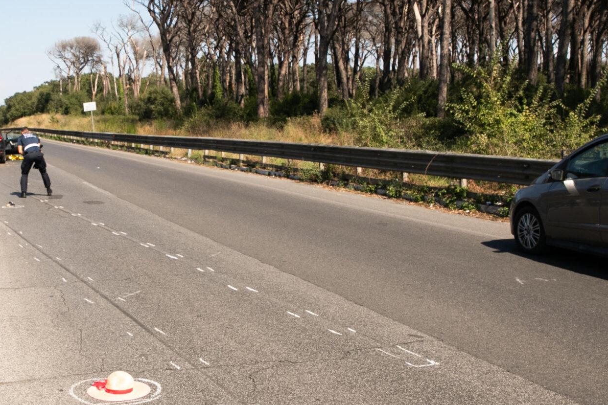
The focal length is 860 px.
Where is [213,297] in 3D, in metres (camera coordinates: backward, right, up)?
(-8.69, -0.93, -0.97)

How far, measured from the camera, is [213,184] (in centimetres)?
2207

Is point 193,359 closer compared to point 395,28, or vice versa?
point 193,359

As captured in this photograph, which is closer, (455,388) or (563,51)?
(455,388)

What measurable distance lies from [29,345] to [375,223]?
8.11 m

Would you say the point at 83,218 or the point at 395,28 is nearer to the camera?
the point at 83,218

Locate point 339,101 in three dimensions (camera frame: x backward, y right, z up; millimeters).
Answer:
(-42126, 1671, 4916)

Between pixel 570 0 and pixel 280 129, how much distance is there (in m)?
13.1

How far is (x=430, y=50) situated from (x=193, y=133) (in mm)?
13920

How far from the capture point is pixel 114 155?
38428 millimetres

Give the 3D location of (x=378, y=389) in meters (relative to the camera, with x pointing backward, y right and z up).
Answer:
(-5.91, 0.50, -1.26)

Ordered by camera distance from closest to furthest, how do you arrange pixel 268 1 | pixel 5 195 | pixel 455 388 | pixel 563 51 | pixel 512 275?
pixel 455 388
pixel 512 275
pixel 5 195
pixel 563 51
pixel 268 1

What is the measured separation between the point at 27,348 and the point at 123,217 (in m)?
8.39

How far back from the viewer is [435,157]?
1770 cm

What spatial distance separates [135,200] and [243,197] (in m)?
2.30

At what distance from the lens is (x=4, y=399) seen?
565 cm

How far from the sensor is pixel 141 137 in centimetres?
4113

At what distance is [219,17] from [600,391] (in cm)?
5263

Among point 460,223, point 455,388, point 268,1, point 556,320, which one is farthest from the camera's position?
point 268,1

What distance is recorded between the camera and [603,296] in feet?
29.3

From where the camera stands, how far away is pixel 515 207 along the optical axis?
38.5ft

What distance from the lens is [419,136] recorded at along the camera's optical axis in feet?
89.1

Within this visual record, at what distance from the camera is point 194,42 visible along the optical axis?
2720 inches
